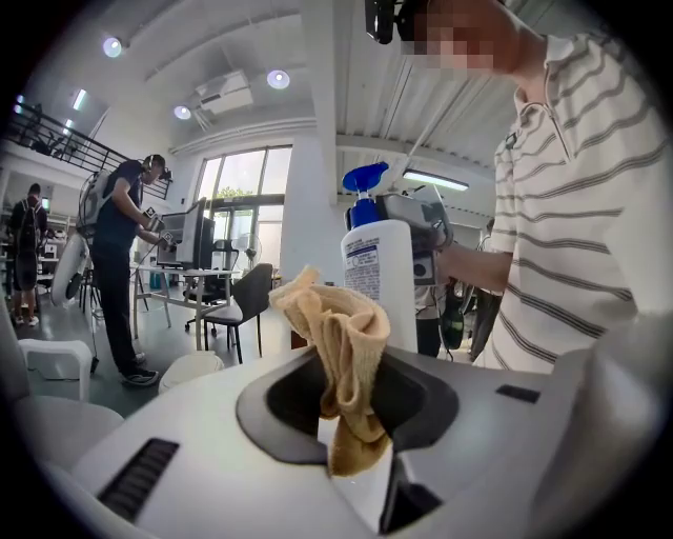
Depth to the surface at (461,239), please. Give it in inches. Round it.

148

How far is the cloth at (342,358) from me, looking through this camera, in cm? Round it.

9

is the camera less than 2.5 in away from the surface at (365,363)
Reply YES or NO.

NO.

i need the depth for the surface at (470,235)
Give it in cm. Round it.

376

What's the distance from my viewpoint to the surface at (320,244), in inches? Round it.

149

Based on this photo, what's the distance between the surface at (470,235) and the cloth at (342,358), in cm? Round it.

538

